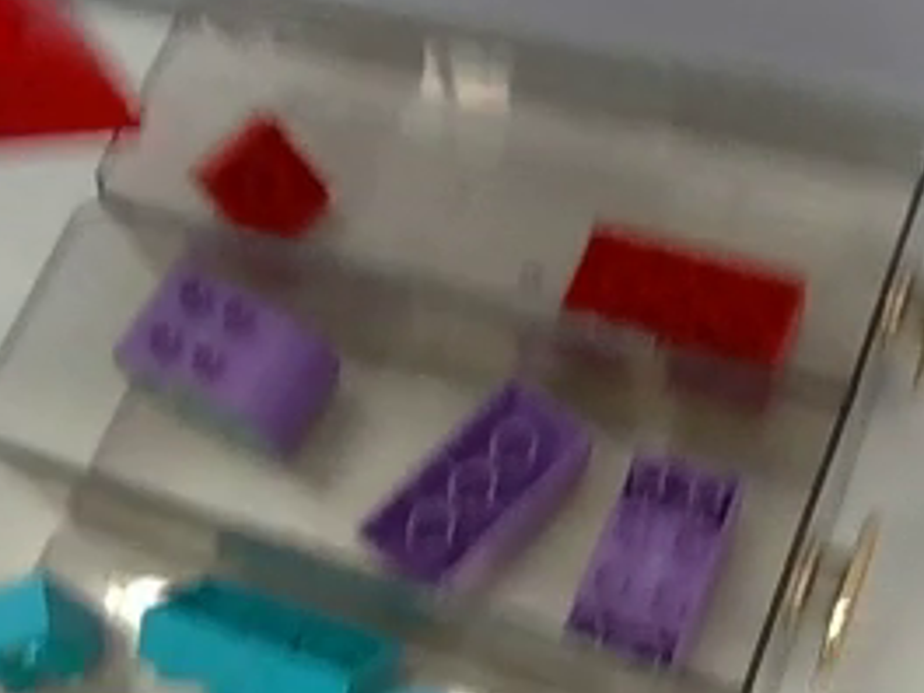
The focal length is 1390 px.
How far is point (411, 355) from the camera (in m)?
0.405
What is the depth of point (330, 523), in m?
0.409
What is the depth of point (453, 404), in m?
0.415
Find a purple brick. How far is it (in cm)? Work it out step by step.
Pixel: (509, 467)
Opposite edges: (437, 447), (526, 537)
Size in the image = √((526 − 437)² + (537 − 447)²) = 127 px
Physical size ≈ 3.5 cm
Distance from the camera = focal length × physical size / size in the image = 1390 × 3.5 / 127 = 38.3 cm
